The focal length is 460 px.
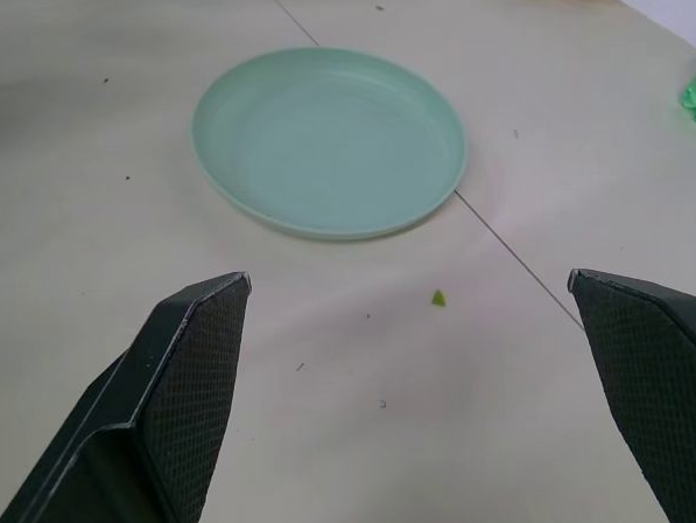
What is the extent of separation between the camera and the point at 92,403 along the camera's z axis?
61 mm

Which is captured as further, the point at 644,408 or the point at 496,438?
the point at 496,438

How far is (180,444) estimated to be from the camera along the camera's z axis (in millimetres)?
67

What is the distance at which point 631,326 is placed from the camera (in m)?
0.082

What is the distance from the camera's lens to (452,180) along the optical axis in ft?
1.128

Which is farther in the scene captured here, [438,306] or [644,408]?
[438,306]

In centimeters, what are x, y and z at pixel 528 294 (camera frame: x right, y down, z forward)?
(11.8, 2.2, 30.1)

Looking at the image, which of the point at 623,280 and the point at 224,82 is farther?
the point at 224,82

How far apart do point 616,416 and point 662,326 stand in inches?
0.92

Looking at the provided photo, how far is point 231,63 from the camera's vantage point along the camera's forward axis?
400 mm

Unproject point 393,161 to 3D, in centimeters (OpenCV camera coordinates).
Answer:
(3.4, -7.5, 34.6)

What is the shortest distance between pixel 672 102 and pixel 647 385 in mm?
521

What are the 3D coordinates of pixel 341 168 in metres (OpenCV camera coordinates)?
(-0.005, -0.067, 0.334)

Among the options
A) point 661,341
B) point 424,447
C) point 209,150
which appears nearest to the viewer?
point 661,341

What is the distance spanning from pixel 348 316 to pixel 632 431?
0.195m

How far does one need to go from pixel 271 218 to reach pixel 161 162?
9.6 centimetres

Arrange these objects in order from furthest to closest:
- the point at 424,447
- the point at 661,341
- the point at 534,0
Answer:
1. the point at 534,0
2. the point at 424,447
3. the point at 661,341

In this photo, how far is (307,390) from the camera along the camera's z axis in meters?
0.240

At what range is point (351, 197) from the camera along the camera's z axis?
317mm

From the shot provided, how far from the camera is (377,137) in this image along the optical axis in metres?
0.359

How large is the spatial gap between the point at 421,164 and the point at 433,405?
0.607 feet

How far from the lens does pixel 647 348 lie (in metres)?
0.078

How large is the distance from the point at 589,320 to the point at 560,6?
1.994ft
